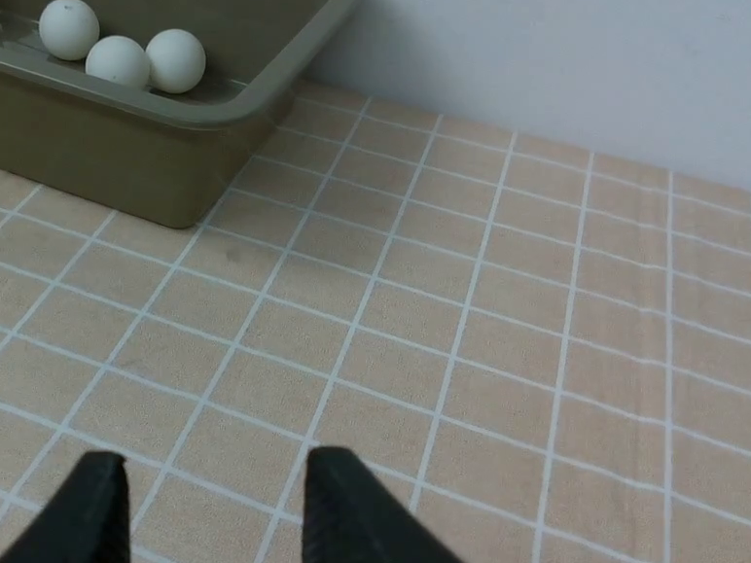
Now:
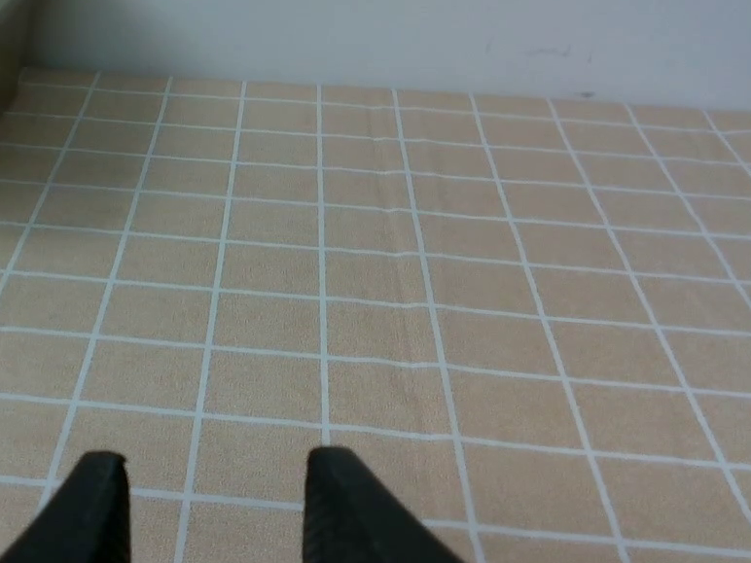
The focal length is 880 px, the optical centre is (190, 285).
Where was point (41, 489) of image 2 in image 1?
[269, 516]
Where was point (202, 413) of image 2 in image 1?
[423, 482]
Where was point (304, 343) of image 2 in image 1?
[532, 435]
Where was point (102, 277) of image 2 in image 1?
[346, 319]
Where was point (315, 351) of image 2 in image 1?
[542, 446]
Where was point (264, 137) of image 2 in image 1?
[525, 200]
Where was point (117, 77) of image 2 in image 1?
[387, 105]
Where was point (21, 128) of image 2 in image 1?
[291, 146]
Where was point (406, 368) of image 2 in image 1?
[629, 485]
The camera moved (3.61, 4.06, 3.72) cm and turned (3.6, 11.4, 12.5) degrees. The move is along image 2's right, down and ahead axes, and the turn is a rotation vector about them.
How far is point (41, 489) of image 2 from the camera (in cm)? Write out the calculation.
Match in image 1: (269, 516)
Lens distortion: small
With the camera's turn undone = (269, 516) rotated by (-3.6, -11.4, -12.5) degrees = (150, 571)
Disparity in x = 150 − 41 = 109 px
Pixels from centre = 150 − 190 = -40 px
Depth = (focal length × move right − pixels from centre × move ahead) ÷ disparity = (880 × 3.61 − (-40) × 3.72) ÷ 109 = (3176.8 − (-148.8)) ÷ 109 = 3325.6 ÷ 109 = 30.5 cm
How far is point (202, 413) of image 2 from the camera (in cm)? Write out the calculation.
Match in image 1: (423, 482)
Lens distortion: small
With the camera's turn undone = (423, 482) rotated by (-3.6, -11.4, -12.5) degrees = (288, 497)
Disparity in x = 288 − 202 = 86 px
Pixels from centre = 288 − 190 = 98 px
Depth = (focal length × move right − pixels from centre × move ahead) ÷ disparity = (880 × 3.61 − 98 × 3.72) ÷ 86 = (3176.8 − 364.56) ÷ 86 = 2812.24 ÷ 86 = 32.7 cm
